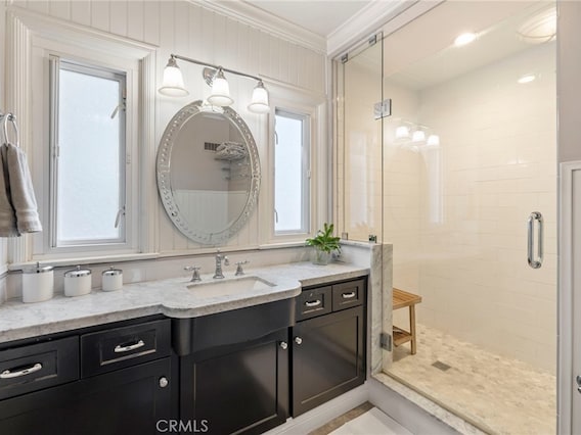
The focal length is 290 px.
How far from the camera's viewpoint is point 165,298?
4.53ft

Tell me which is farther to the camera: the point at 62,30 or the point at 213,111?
the point at 213,111

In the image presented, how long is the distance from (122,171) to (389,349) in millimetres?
2152

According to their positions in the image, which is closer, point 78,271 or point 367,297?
point 78,271

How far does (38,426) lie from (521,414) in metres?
2.38

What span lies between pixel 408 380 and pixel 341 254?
0.97m

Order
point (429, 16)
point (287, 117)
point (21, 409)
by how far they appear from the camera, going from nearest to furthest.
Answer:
1. point (21, 409)
2. point (429, 16)
3. point (287, 117)

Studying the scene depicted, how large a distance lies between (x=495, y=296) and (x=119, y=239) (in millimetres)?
2984

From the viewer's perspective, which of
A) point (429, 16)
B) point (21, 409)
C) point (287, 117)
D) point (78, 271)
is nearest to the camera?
point (21, 409)

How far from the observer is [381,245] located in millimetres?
2090

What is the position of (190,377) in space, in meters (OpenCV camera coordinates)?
(-0.46, 0.74, 1.33)

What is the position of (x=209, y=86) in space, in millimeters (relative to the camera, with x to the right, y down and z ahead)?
(-551, -890, 1951)

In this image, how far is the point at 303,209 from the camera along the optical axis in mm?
2486

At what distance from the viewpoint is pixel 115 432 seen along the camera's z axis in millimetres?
1176

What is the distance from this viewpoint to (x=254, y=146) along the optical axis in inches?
84.4

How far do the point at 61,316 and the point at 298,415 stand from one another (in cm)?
136

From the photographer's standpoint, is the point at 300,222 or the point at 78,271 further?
the point at 300,222

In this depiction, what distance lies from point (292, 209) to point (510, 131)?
6.39 ft

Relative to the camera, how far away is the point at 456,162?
274 cm

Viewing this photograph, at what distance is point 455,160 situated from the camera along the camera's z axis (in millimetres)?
2745

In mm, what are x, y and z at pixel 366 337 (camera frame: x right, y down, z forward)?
(542, 855, 2065)

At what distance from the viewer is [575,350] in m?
1.20

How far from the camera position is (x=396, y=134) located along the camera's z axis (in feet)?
8.84
